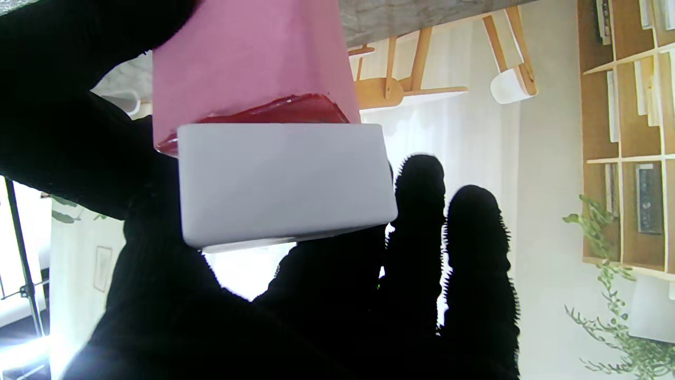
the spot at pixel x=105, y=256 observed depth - 0.848 metres
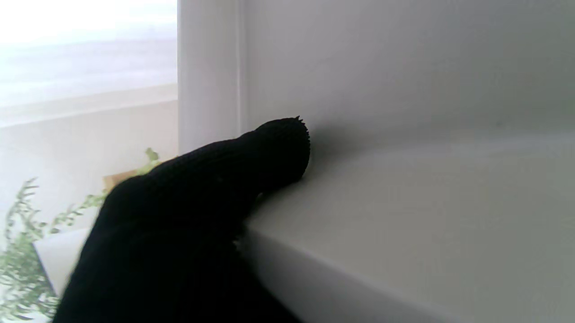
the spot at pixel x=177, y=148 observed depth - 0.278 metres
